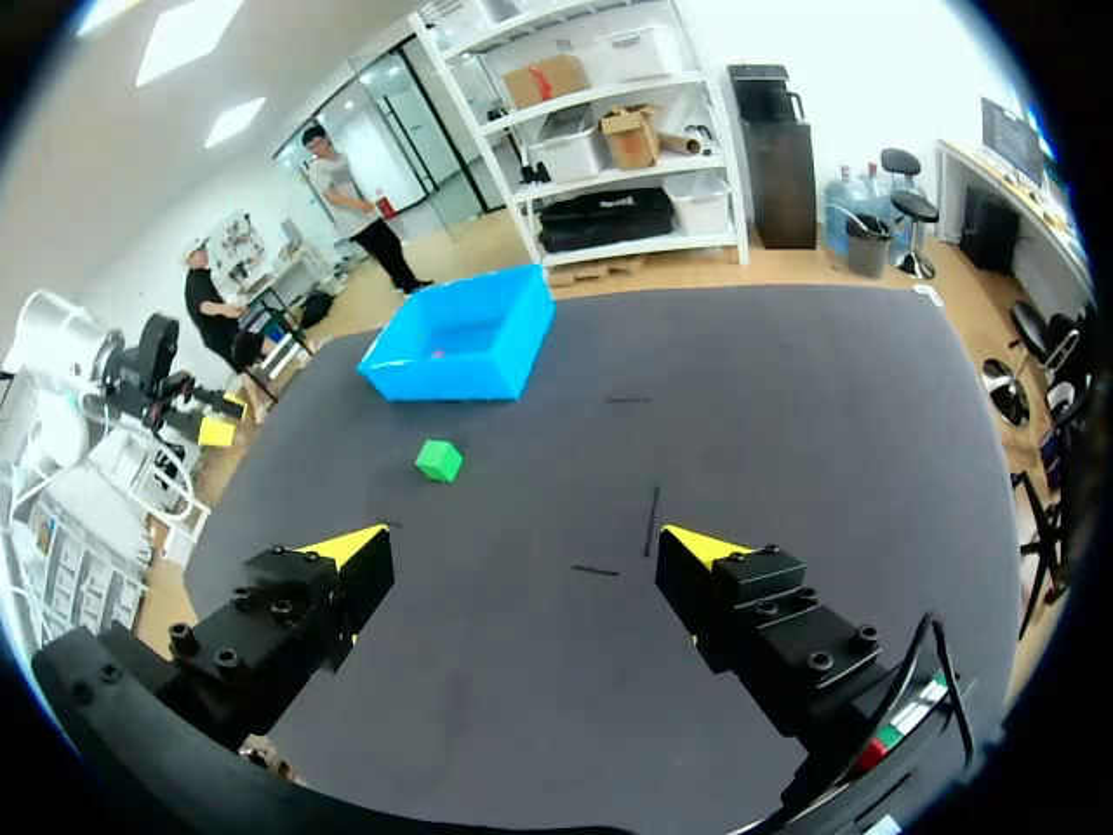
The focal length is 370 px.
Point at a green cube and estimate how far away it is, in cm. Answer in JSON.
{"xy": [439, 461], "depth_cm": 34.6}
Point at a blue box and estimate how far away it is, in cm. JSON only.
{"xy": [442, 376], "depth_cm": 40.3}
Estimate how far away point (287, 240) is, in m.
3.585
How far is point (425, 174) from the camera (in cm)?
334.1
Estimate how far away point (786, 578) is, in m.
0.063
